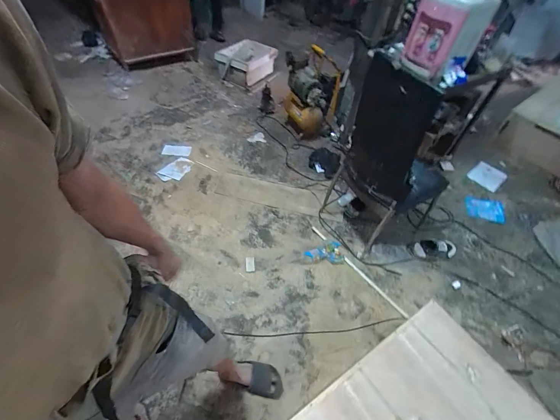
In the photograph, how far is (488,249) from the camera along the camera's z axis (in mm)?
1671

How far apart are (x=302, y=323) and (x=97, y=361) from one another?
1.114 m

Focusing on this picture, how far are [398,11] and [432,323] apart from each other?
1483 mm

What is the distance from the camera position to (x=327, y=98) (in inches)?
82.46

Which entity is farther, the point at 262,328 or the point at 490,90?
the point at 490,90

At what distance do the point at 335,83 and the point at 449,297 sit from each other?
1.742 meters

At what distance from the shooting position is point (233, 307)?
53.89 inches

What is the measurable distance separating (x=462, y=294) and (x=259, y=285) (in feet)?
3.538

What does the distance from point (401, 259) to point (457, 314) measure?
1.217ft

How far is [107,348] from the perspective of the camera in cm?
33.0

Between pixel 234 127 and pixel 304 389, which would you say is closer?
pixel 304 389

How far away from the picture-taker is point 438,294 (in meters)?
1.464

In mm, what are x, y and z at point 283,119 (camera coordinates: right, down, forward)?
(30, -793, 2422)

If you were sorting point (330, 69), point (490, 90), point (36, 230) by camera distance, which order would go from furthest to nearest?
point (330, 69) > point (490, 90) > point (36, 230)

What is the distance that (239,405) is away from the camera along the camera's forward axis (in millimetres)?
1100

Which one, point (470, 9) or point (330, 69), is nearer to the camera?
point (470, 9)

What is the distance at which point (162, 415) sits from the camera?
107.7cm

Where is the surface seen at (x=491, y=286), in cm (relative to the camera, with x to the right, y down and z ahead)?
(115.8, 42.0, 151.0)

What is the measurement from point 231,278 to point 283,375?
0.518 meters

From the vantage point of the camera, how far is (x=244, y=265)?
1.497m

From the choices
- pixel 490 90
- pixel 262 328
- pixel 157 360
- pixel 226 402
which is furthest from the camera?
pixel 490 90

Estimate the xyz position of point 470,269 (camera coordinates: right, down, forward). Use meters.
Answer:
(1.067, 0.334, 1.544)

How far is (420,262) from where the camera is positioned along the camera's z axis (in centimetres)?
156.1
